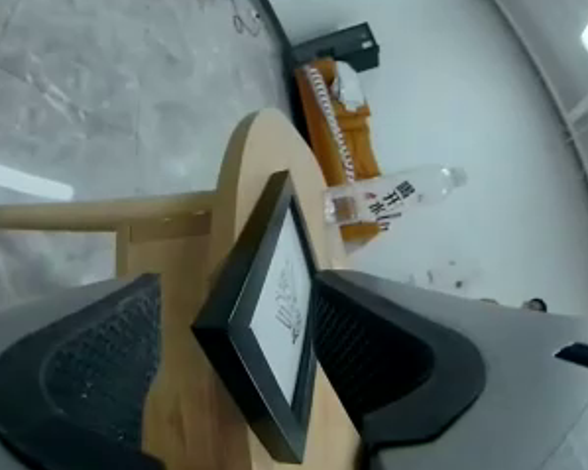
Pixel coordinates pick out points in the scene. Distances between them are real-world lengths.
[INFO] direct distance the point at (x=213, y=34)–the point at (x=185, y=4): 25 cm
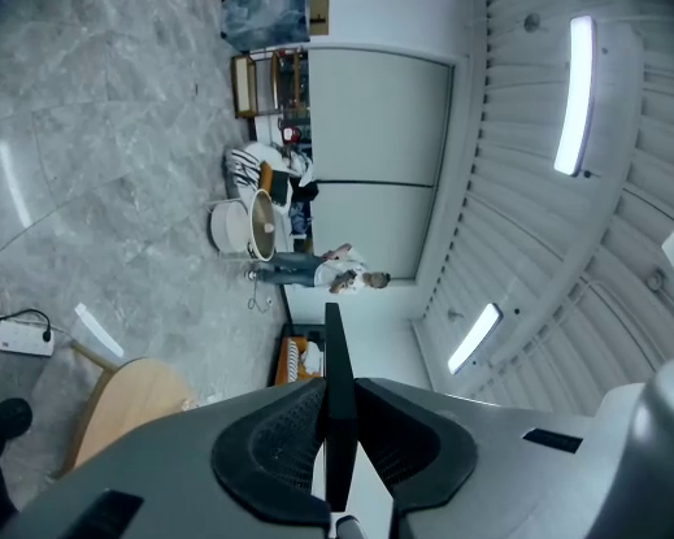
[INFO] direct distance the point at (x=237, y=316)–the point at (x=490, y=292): 294 cm
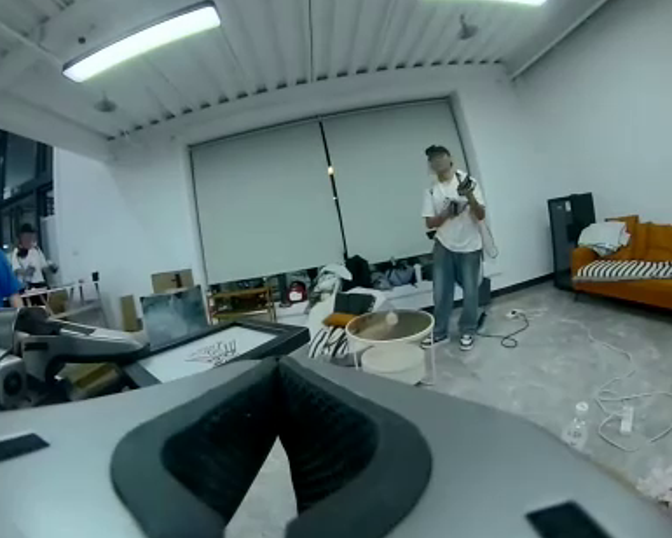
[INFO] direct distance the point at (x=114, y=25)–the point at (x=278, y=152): 219 cm
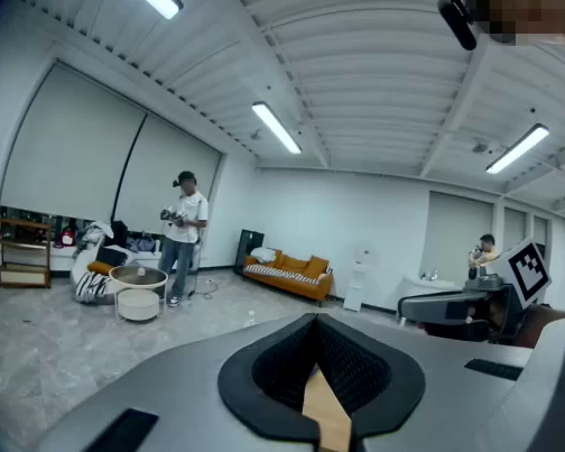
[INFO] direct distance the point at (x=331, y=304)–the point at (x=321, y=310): 39 cm
